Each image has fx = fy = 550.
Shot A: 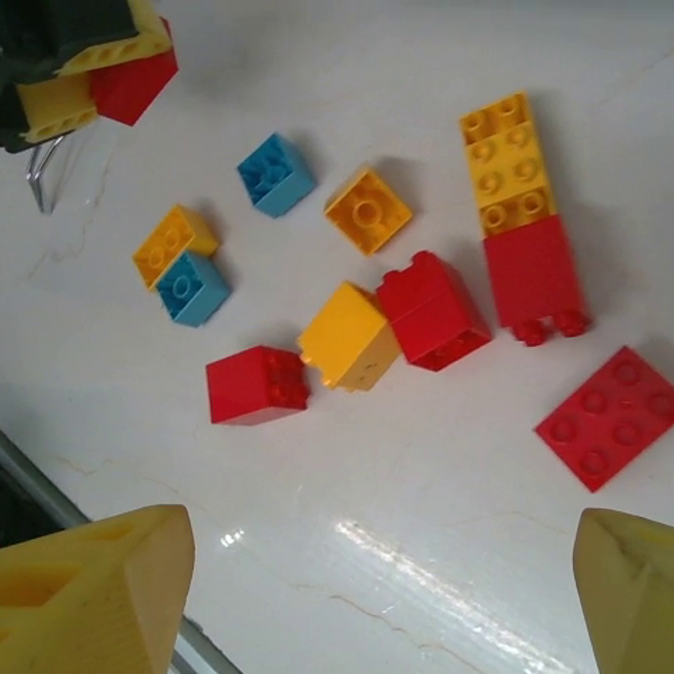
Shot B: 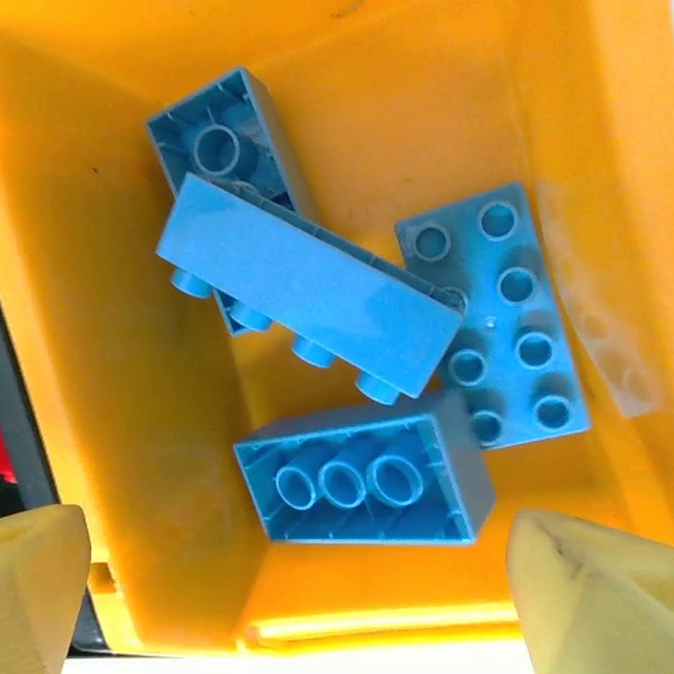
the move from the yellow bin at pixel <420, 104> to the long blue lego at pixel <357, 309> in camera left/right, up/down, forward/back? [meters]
left by 0.022 m, down by 0.057 m, back by 0.040 m

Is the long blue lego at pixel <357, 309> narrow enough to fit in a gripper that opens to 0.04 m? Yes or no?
yes

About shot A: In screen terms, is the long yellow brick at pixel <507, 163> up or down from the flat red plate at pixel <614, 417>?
up

